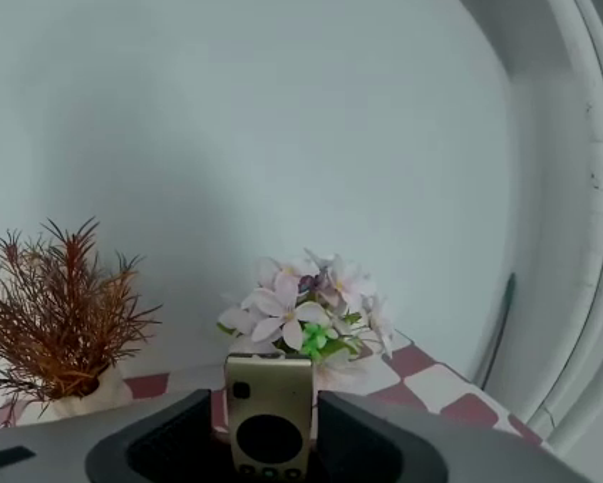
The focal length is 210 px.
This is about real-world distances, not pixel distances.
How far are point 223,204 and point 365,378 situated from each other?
332 millimetres

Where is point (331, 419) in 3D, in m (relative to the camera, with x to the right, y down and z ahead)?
(0.014, 0.065, 0.065)

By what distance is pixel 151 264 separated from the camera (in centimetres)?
24.3

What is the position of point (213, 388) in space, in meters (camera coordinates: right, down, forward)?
(-0.127, 0.217, 0.253)

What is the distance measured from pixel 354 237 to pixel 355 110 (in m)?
0.207

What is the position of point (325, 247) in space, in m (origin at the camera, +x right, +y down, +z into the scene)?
(0.039, 0.009, 0.348)

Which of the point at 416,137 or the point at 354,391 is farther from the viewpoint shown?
the point at 416,137

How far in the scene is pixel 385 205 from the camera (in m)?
0.388

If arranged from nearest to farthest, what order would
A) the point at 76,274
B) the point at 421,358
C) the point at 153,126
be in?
the point at 76,274 → the point at 153,126 → the point at 421,358

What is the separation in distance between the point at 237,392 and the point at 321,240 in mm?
274

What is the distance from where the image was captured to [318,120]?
0.319 meters

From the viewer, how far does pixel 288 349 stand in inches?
6.71

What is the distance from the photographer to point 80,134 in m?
0.187

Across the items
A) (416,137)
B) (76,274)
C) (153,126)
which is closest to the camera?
(76,274)

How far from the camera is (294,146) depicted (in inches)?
12.15

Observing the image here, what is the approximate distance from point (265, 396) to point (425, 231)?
0.464 metres

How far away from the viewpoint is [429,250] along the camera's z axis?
1.501 feet

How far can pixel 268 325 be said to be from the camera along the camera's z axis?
0.593 feet

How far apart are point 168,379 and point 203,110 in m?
0.407

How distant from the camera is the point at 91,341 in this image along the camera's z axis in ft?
0.436

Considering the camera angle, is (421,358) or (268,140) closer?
(268,140)

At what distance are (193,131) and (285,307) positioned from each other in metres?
0.247

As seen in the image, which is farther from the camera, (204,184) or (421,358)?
(421,358)
